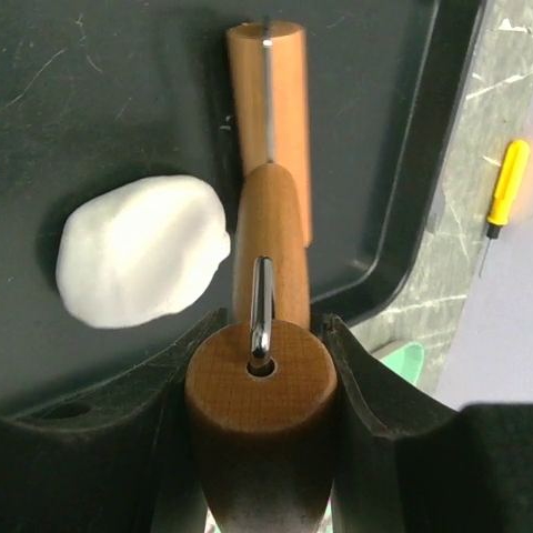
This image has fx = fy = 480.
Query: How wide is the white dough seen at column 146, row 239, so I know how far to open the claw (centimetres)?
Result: ~8.0 cm
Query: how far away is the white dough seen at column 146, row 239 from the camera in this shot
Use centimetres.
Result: ~20.8 cm
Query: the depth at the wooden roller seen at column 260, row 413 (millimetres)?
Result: ~88 mm
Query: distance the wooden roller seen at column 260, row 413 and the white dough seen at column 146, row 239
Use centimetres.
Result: ~13.8 cm
